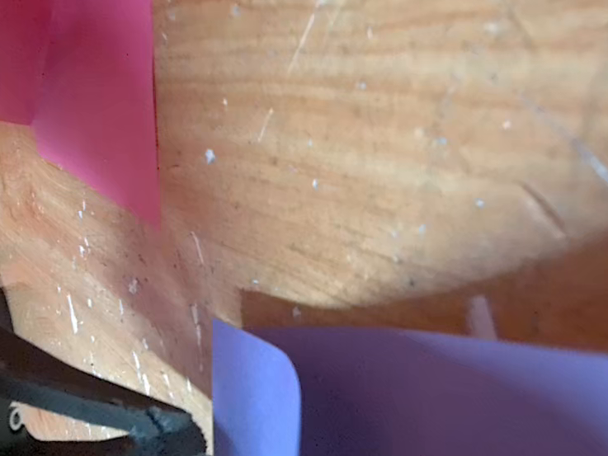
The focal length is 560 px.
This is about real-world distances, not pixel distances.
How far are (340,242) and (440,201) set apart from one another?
0.085 ft

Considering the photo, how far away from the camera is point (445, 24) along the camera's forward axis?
0.269 ft

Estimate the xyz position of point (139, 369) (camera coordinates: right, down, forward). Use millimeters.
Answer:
(-63, 52, 215)

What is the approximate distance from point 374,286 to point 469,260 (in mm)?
22

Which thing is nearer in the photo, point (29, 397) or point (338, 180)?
point (338, 180)

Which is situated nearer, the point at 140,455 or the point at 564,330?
the point at 564,330

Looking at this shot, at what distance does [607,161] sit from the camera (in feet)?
0.213

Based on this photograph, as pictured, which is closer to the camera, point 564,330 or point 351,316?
point 564,330

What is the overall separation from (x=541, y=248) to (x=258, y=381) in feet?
0.241

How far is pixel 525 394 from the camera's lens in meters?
0.076

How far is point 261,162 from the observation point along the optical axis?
0.126 metres

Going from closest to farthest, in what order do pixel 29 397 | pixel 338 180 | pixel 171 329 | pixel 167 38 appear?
pixel 338 180
pixel 29 397
pixel 167 38
pixel 171 329

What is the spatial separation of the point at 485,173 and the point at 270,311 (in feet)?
0.218

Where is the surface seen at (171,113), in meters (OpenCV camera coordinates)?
(-0.037, -0.029, 0.160)

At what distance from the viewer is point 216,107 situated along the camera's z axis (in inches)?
5.49

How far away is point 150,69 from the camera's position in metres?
0.167

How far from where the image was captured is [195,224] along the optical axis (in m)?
0.157

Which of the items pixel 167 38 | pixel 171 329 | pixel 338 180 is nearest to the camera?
pixel 338 180

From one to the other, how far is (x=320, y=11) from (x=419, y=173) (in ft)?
0.119

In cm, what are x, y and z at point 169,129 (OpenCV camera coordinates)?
(-3.8, -2.6, 16.3)

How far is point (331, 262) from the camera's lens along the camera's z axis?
110mm

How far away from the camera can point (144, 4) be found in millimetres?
165

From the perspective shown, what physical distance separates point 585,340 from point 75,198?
0.766 ft
